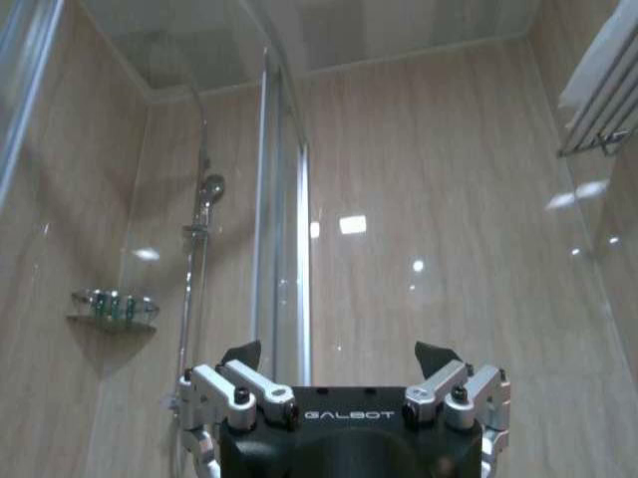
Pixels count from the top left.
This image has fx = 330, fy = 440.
How far away does point (488,67) sit from the point where this was shot?
(A) 3.31 meters (B) 2.27 meters (C) 1.57 meters
(C)
I want to know how far point (61,97) is from the camera.
(A) 0.66 meters (B) 1.26 meters
(B)
Depth reading at point (48,417)?
(A) 7.51 meters (B) 1.11 meters (C) 3.96 meters (D) 2.09 meters
(B)
From the camera's point of view, is point (398,186) more than 0.8 meters away?
(A) No (B) Yes
(B)
Give me the direct distance from point (403,282) to point (398,186).
(A) 0.50 meters (B) 0.33 meters
(B)
Could you estimate how far point (403,282) is from the camera?
(A) 1.30 meters (B) 2.57 meters
(A)
